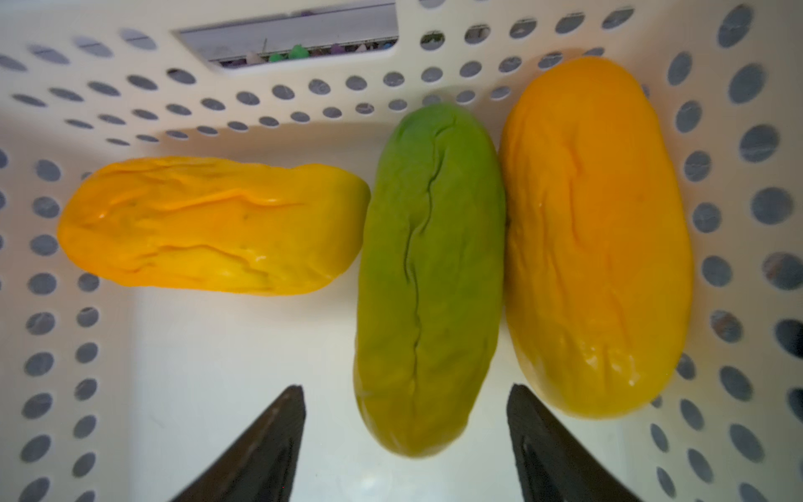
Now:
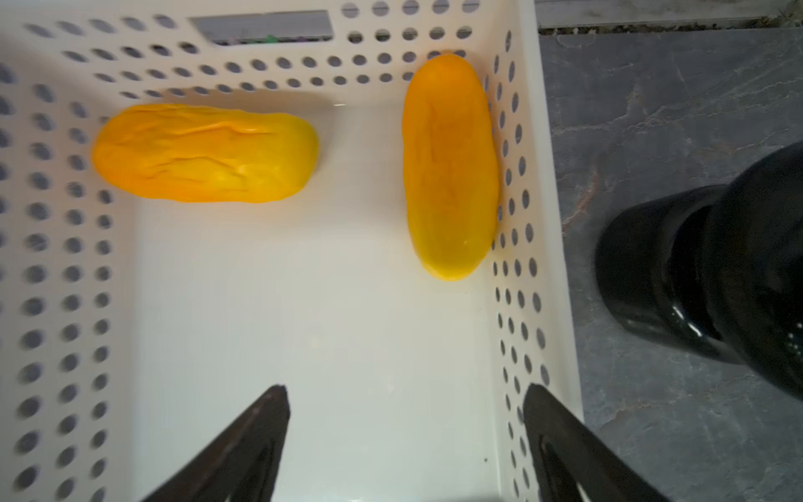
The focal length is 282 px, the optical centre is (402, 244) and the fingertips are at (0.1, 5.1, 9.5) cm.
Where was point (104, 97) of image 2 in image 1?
[85, 147]
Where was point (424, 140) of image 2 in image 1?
[560, 209]
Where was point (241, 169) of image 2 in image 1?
[259, 262]
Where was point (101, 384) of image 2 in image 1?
out of view
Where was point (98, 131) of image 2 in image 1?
[67, 203]
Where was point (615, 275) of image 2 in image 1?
out of view
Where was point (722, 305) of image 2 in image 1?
out of view
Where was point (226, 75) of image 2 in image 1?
[239, 109]
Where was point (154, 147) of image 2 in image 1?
[135, 232]
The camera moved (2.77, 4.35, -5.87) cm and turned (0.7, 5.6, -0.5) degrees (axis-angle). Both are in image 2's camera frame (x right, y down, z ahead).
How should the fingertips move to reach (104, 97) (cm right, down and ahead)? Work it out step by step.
Match in image 1: (85, 147)
Lens distortion: small
Corrected for the turn = (85, 147) rotated by (-0.7, -5.6, 0.5) degrees = (17, 135)
Shift in x = 17 - 104 = -87 px
Pixels from centre = 17 - 402 = -385 px
Depth = (focal length × move right - pixels from centre × move ahead) / shift = (282 × 2.77 - (-385) × (-5.87)) / (-87) = (781.14 - 2259.95) / (-87) = -1478.81 / (-87) = 17.0 cm
Right of the camera ≈ -18.1 cm
Down from the camera ≈ -8.3 cm
Offset = (right, down, depth) - fingertips = (-18.1, -8.3, 17.0) - (0.1, 5.1, 9.5) = (-18.2, -13.4, 7.5) cm
Is that point where the fingertips would close? no
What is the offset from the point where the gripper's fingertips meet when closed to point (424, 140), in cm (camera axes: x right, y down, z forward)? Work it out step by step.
Match in image 1: (560, 209)
Lens distortion: small
Corrected for the turn = (560, 209) rotated by (-0.7, -5.6, 0.5) degrees = (526, 215)
Shift in x = 526 - 424 = 102 px
Pixels from centre = 526 - 402 = 124 px
Depth = (focal length × move right - pixels from centre × move ahead) / shift = (282 × 2.77 - 124 × (-5.87)) / 102 = (781.14 - (-727.88)) / 102 = 1509.02 / 102 = 14.8 cm
Right of the camera ≈ 1.2 cm
Down from the camera ≈ -5.1 cm
Offset = (right, down, depth) - fingertips = (1.2, -5.1, 14.8) - (0.1, 5.1, 9.5) = (1.1, -10.2, 5.3) cm
Is that point where the fingertips would close? no
